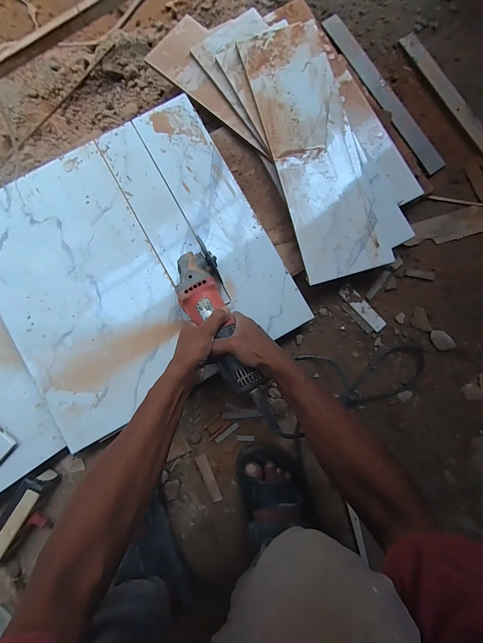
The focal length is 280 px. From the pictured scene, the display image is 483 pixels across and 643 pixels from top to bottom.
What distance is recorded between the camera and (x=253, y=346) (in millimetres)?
398

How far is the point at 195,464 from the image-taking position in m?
0.531

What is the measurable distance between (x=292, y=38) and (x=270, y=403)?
70.4 cm

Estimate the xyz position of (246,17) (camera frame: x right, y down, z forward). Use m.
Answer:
(0.011, -0.621, 0.576)

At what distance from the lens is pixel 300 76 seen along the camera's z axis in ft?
1.771

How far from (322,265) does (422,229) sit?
0.249 m

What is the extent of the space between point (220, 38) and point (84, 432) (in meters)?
0.809

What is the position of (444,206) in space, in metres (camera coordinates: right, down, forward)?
(0.423, -0.240, 0.588)

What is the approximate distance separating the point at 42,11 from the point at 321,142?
36.00 inches

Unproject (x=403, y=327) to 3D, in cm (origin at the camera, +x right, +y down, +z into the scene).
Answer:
(32.0, 1.1, 55.8)

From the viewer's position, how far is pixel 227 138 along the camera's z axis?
1.902 ft

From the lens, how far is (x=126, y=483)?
29.8cm

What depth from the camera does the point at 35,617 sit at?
0.220 meters

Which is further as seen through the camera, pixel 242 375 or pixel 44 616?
pixel 242 375

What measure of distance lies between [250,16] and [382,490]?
0.862 m

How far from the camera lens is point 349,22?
0.624 meters

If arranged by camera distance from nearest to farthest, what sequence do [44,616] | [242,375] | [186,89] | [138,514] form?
[44,616]
[138,514]
[242,375]
[186,89]

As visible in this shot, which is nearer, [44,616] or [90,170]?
[44,616]

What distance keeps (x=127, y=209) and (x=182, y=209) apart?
0.104 m

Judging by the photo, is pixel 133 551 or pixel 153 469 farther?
pixel 133 551

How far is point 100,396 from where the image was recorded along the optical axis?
506 millimetres

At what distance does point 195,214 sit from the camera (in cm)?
53.0

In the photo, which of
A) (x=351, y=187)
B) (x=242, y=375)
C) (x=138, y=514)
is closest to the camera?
(x=138, y=514)
